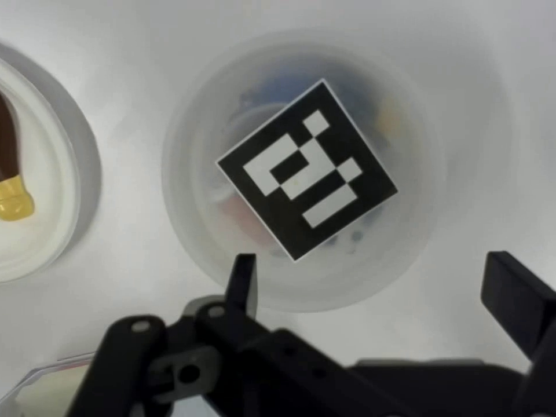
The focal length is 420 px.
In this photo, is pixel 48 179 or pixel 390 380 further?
pixel 48 179

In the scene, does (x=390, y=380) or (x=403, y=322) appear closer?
(x=390, y=380)

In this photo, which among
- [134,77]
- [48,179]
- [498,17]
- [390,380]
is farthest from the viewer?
[48,179]

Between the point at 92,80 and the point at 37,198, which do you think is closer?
the point at 92,80

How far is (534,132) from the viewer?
0.242 meters

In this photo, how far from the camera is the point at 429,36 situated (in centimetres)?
23.0

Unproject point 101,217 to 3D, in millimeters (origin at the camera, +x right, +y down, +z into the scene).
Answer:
(-116, 6, 283)

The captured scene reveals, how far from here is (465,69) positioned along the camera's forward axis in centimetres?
23.4

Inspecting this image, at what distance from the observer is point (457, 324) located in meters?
0.288

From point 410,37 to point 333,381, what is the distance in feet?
0.676

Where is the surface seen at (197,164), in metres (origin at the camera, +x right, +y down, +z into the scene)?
(-0.049, -0.027, 0.264)

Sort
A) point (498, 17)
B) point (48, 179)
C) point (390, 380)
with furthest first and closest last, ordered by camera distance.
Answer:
point (48, 179) → point (498, 17) → point (390, 380)

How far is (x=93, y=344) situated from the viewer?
12.49 inches

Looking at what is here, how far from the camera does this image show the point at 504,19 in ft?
0.734

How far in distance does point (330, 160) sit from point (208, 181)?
0.108 m

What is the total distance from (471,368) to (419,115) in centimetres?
18.0

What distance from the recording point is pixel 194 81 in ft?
0.818

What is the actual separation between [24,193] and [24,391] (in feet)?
0.458

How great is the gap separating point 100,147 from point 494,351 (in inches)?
11.68

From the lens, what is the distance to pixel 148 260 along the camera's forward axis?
0.955 feet

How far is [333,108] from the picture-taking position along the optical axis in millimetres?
173

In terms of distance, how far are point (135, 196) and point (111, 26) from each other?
0.100 meters

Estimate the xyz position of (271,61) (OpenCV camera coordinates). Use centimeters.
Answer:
(-0.4, -8.4, 24.2)
